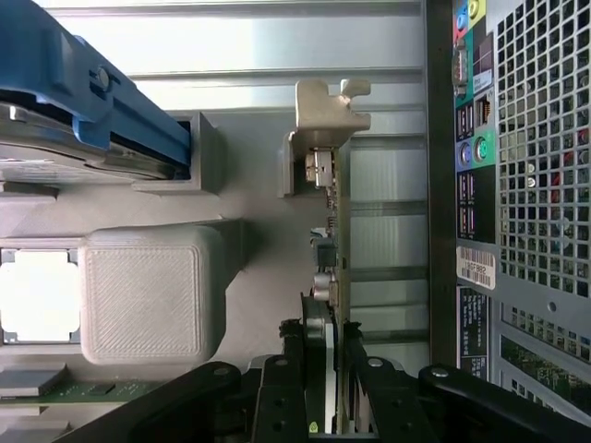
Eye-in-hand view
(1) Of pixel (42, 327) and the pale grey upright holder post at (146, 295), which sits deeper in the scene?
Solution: pixel (42, 327)
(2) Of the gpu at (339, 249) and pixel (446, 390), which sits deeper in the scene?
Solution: the gpu at (339, 249)
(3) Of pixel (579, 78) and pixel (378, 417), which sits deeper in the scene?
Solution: pixel (579, 78)
